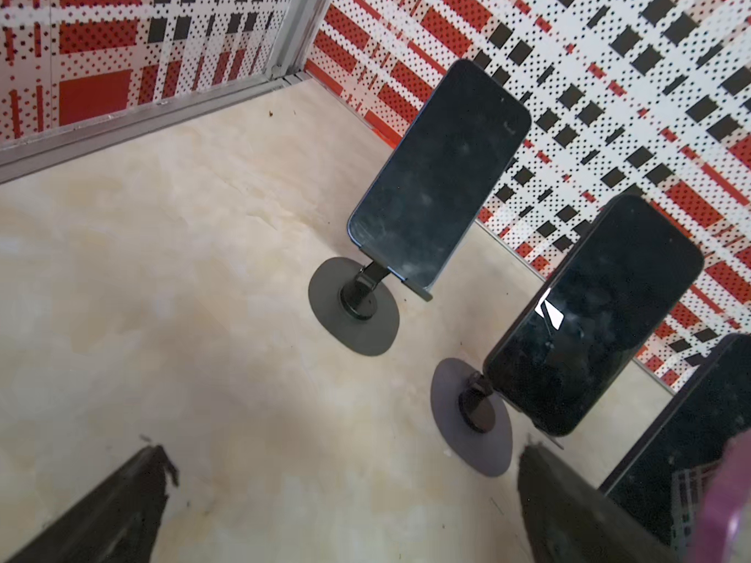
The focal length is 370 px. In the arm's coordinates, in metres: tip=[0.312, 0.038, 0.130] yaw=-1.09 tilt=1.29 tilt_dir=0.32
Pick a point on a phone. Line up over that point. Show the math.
Phone: pixel (615, 286)
Spot straight below the gripper: (207, 552)
Offset right in the picture: about 0.194 m
Offset up in the picture: about 0.124 m
Picture right, in the arm's axes = (cos(yaw), sin(yaw)) = (cos(-1.09), sin(-1.09)) = (0.462, -0.887)
Picture up, in the arm's axes = (-sin(yaw), cos(yaw)) = (0.887, 0.462)
Move = offset right * picture right + offset up * picture up = 0.194 * (0.462, -0.887) + 0.124 * (0.887, 0.462) = (0.200, -0.115) m
Goal = tip + move = (0.312, 0.038) + (0.200, -0.115) = (0.512, -0.077) m
Distance to move = sqrt(0.200^2 + (-0.115)^2) = 0.231 m
Lined up already (within 0.02 m)? 0.231 >= 0.02, so no
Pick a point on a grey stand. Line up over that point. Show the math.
Grey stand: pixel (472, 419)
Spot straight below the gripper: (207, 552)
Offset right in the picture: about 0.184 m
Offset up in the picture: about 0.090 m
Picture right, in the arm's axes = (cos(yaw), sin(yaw)) = (cos(-1.09), sin(-1.09)) = (0.462, -0.887)
Picture up, in the arm's axes = (-sin(yaw), cos(yaw)) = (0.887, 0.462)
Move = offset right * picture right + offset up * picture up = 0.184 * (0.462, -0.887) + 0.090 * (0.887, 0.462) = (0.165, -0.122) m
Goal = tip + move = (0.312, 0.038) + (0.165, -0.122) = (0.477, -0.084) m
Distance to move = sqrt(0.165^2 + (-0.122)^2) = 0.205 m
Lined up already (within 0.02 m)? 0.205 >= 0.02, so no
